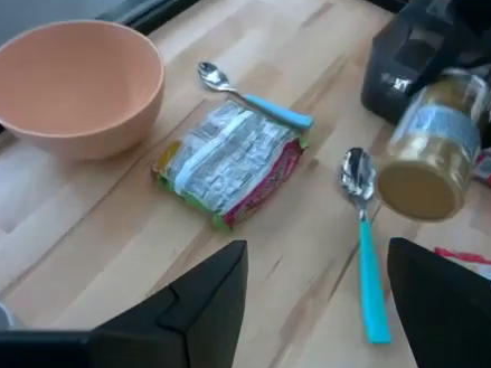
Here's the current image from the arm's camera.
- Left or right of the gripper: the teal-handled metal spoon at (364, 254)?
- Right.
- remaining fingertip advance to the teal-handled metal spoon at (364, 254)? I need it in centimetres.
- 19.5 centimeters.
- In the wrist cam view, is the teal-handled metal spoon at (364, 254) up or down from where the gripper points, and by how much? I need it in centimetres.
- 11.3 centimeters down.
